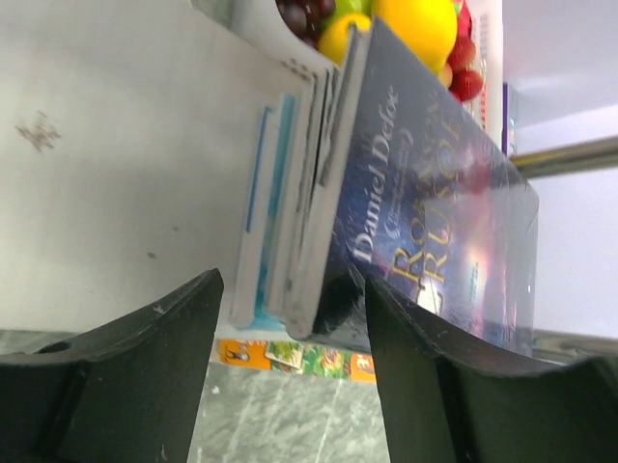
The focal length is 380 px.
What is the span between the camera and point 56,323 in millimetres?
180

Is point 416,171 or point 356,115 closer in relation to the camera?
point 356,115

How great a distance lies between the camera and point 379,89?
173mm

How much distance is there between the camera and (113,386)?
0.067 metres

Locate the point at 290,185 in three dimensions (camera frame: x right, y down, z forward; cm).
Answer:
(-1.1, -2.9, 23.0)

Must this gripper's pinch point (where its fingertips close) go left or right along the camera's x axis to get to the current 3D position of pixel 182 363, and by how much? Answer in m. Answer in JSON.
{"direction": "left", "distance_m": 0.028}

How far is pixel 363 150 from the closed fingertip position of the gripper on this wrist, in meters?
0.062

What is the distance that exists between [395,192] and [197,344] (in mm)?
107

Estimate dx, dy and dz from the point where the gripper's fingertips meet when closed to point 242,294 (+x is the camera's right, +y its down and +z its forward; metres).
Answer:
(-0.034, 0.020, 0.086)

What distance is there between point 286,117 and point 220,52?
0.060 m

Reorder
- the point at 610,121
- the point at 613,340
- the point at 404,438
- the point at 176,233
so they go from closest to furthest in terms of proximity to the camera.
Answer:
the point at 404,438, the point at 176,233, the point at 613,340, the point at 610,121

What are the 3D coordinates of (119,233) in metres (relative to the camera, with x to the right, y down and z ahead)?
(-0.100, 0.000, 0.200)

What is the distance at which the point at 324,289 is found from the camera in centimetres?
14.3

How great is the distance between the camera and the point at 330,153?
0.157 meters

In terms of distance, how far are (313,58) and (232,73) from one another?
2.17 inches

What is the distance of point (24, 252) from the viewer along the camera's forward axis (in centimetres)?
17.3

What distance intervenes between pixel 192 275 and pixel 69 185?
0.264ft

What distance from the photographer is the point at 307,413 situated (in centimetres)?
36.3

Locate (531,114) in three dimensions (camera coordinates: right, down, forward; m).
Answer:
(0.434, -0.232, 0.725)

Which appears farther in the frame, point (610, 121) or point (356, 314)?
point (610, 121)

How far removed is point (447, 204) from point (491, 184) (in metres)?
0.061

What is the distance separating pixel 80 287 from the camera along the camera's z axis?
0.187 metres

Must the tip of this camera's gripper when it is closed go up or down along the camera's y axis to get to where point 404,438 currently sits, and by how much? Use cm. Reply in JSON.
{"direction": "down", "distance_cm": 3.1}

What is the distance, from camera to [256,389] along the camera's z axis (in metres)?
0.327

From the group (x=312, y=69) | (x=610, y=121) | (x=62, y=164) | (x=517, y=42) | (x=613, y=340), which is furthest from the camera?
(x=610, y=121)

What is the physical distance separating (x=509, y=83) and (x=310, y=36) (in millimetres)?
502

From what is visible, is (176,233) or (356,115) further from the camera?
(176,233)
